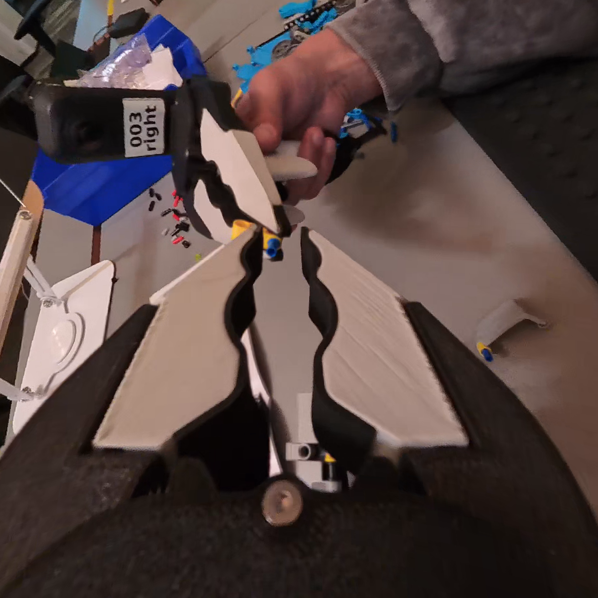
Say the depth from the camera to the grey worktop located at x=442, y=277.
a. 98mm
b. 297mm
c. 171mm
b
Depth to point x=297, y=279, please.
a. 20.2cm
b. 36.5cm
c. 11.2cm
b
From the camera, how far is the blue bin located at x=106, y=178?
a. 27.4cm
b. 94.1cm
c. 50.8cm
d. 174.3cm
c
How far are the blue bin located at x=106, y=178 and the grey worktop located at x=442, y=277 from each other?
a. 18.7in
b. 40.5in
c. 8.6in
a
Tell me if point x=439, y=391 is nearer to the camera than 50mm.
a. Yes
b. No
b
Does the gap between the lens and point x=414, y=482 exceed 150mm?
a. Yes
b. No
b
